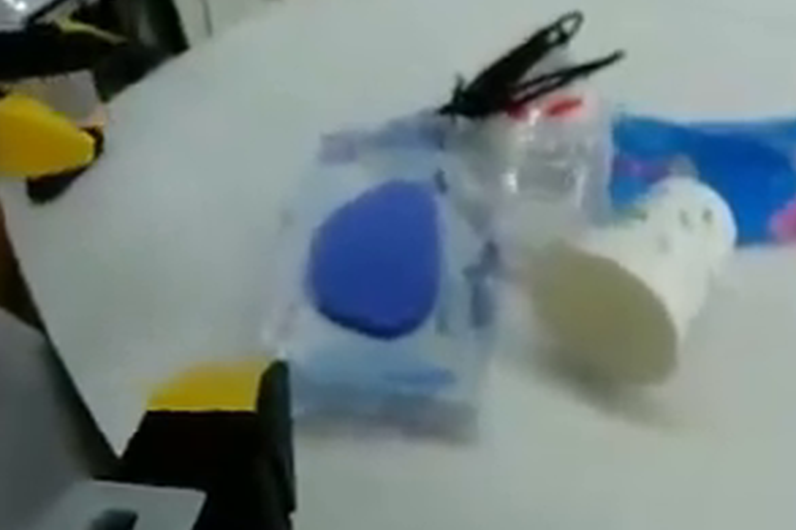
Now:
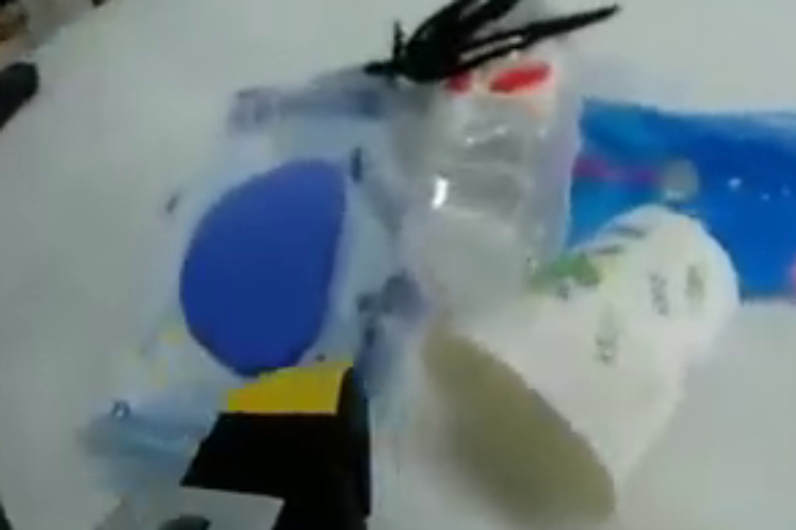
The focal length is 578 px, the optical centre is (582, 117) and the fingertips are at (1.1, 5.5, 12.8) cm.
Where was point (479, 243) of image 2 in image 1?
[547, 222]
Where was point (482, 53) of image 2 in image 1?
[530, 92]
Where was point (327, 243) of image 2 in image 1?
[430, 235]
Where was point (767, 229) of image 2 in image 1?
[749, 197]
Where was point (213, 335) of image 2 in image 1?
[345, 310]
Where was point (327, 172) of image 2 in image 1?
[419, 188]
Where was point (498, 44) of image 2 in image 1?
[542, 85]
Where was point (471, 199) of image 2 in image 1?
[542, 191]
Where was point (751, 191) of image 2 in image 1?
[735, 172]
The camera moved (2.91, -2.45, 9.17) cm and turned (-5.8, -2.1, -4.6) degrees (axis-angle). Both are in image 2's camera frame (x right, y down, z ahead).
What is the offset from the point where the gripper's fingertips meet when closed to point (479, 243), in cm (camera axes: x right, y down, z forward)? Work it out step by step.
Same point in image 1: (547, 222)
Lens distortion: small
With the camera's turn undone = (547, 222) rotated by (5.8, 2.1, 4.6) degrees = (563, 160)
Shift in x = 563 - 479 = 84 px
Pixels from centre = 563 - 582 = -19 px
Depth = (focal length × move right - pixels from centre × move ahead) / shift = (578 × 2.91 - (-19) × 9.17) / 84 = (1681.98 - (-174.23)) / 84 = 1856.21 / 84 = 22.1 cm
Right of the camera = (x - centre x) × depth / focal length = (479 - 582) × 22.1 / 578 = -3.9 cm
Down from the camera = (y - centre y) × depth / focal length = (243 - 117) × 22.1 / 578 = 4.8 cm
From the fingertips = (right, down, depth) - fingertips = (-3.9, 4.8, 22.1) - (1.1, 5.5, 12.8) = (-5.0, -0.7, 9.3) cm
Between the fingers? no
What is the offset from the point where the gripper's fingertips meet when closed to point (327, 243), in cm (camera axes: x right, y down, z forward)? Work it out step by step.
Same point in image 1: (430, 235)
Lens distortion: too large to triangulate
Estimated depth ≈ 21.6 cm
Right of the camera ≈ -10.4 cm
Down from the camera ≈ 5.2 cm
From the fingertips = (right, down, depth) - fingertips = (-10.4, 5.2, 21.6) - (1.1, 5.5, 12.8) = (-11.5, -0.3, 8.8) cm
Between the fingers? no
